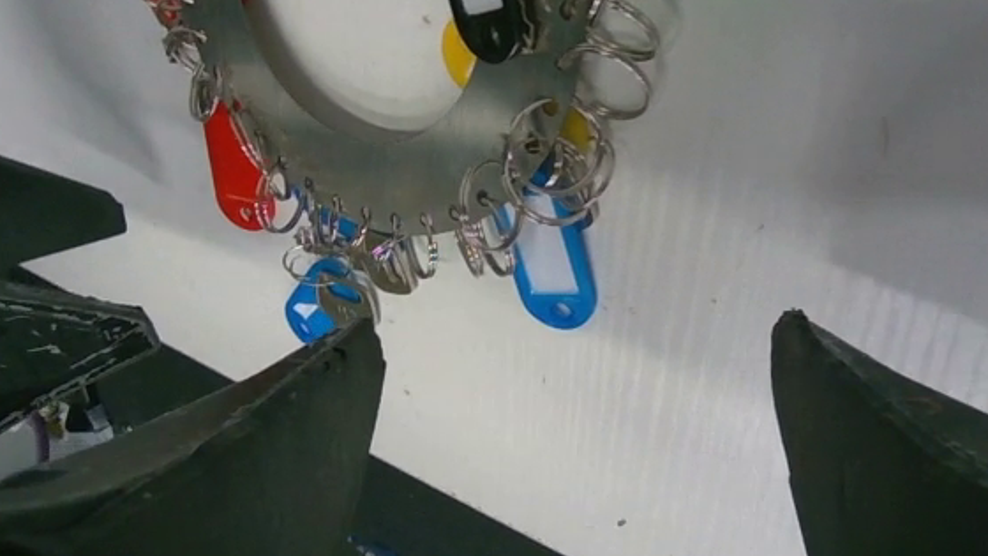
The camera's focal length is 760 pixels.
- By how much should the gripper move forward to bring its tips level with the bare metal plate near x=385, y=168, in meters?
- approx. 0.068 meters
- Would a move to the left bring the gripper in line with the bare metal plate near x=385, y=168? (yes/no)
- yes
